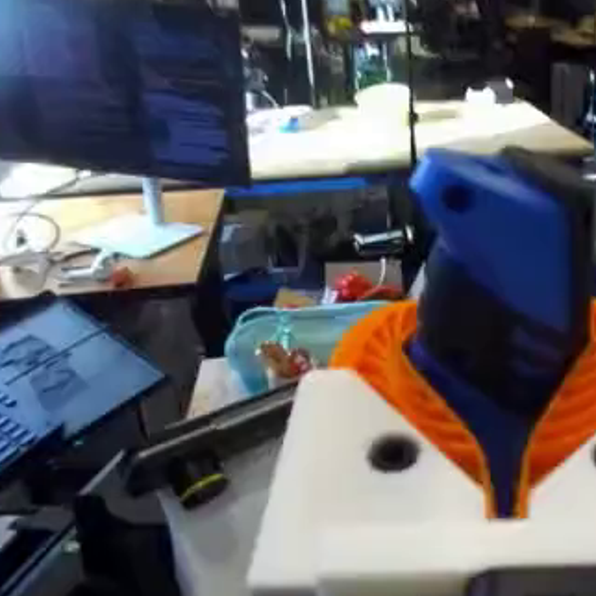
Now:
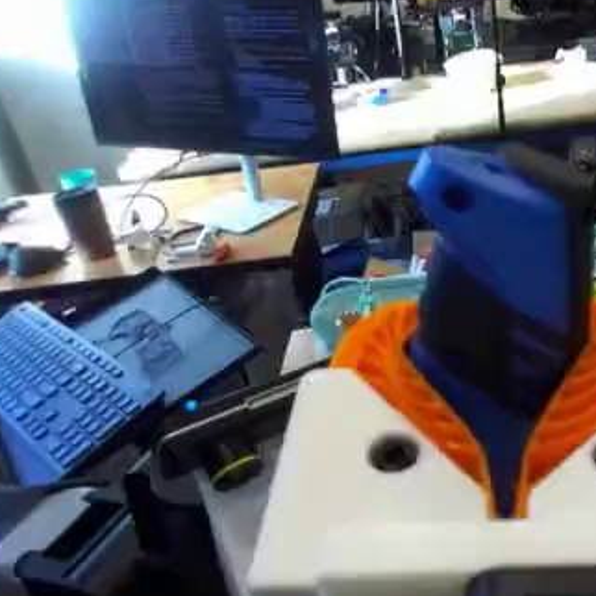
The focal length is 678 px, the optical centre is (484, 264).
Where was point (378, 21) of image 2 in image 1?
[289, 48]
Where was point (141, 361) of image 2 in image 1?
[35, 391]
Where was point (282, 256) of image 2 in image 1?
[186, 283]
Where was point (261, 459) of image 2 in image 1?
[227, 477]
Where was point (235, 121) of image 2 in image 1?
[143, 142]
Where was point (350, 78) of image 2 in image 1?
[257, 104]
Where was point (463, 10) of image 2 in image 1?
[377, 44]
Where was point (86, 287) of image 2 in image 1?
out of view
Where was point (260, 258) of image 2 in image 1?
[162, 284]
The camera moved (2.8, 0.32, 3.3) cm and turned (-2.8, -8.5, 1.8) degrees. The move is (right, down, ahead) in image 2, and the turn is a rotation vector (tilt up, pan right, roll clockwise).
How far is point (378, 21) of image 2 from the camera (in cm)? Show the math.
Match in image 1: (289, 48)
Lens distortion: small
With the camera's turn undone = (289, 48) rotated by (2.8, 8.5, -1.8) degrees = (385, 23)
Disparity in x = 385 - 378 = 7 px, too small to triangulate
Estimated depth ~ 380.1 cm
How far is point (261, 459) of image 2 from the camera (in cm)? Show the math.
Match in image 1: (227, 477)
Lens distortion: small
With the camera's turn undone = (227, 477) rotated by (2.8, 8.5, -1.8) degrees = (345, 439)
Disparity in x = 345 - 261 = 84 px
Pixels from centre = 345 - 484 = -139 px
Depth = (focal length * move right - pixels from centre * move ahead) / disparity = (678 * 2.8 - (-139) * 3.3) / 84 = (1898.4 - (-458.7)) / 84 = 2357.1 / 84 = 28.1 cm
